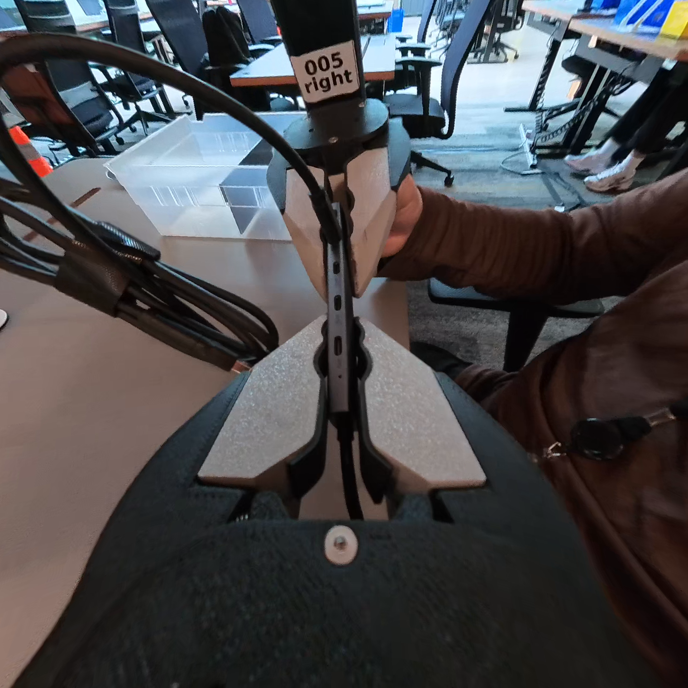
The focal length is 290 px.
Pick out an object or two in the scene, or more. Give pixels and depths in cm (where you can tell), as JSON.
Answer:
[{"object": "clear plastic box", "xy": [186, 175]}, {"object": "grey table", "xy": [74, 428], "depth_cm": 25.1}, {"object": "brown-sleeved person", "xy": [521, 242], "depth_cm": 33.1}, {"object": "black usb-c plug", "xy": [328, 214], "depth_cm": 12.6}, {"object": "slim grey hub", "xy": [338, 309], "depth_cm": 12.4}]

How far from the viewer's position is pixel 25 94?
181.7 centimetres

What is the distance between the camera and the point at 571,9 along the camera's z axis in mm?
1965

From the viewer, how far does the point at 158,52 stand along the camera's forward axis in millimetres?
4500

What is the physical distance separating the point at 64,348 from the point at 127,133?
14.469 feet

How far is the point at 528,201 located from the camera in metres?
1.93

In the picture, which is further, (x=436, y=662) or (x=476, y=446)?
(x=476, y=446)

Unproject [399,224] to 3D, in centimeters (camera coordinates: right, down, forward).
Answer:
(4.5, -9.8, 23.5)

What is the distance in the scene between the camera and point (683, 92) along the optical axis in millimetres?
1426

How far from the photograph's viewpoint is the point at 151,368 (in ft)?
0.94

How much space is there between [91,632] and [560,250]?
44.0cm

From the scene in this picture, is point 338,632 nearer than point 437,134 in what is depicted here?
Yes

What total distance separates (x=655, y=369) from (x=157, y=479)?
1.089 ft

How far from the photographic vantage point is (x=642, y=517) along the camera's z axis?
19.7 centimetres

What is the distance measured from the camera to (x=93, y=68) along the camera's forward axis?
8.984 feet

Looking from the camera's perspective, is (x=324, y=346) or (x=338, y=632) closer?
(x=338, y=632)

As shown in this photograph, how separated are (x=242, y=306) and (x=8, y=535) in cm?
25.2

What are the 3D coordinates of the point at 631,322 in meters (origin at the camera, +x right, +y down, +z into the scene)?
(0.253, -0.019, 0.254)
